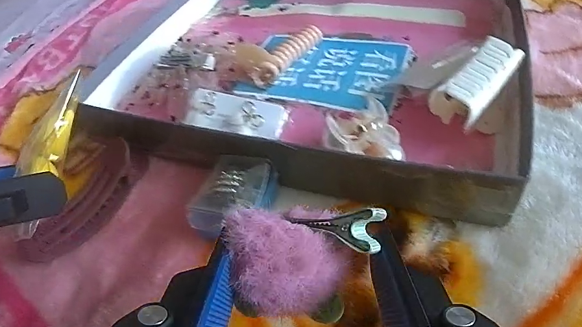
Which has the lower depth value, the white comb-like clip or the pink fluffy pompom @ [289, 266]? the pink fluffy pompom
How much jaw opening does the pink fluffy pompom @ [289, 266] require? approximately 33 millimetres
